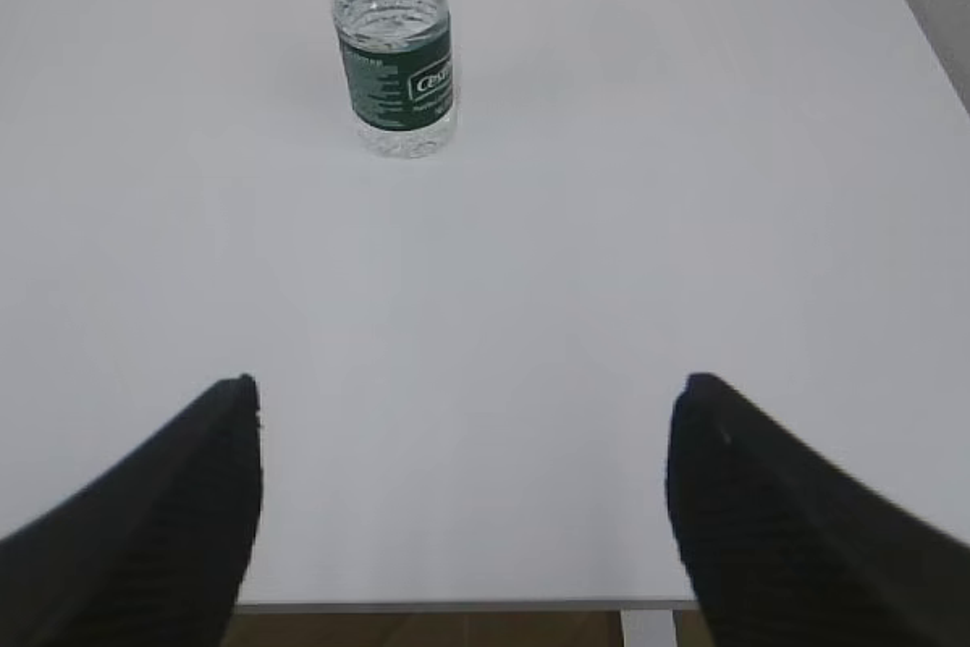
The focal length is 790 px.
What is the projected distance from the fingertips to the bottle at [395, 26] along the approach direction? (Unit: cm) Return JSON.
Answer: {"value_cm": 29.7}
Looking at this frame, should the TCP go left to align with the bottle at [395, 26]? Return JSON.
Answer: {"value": true}
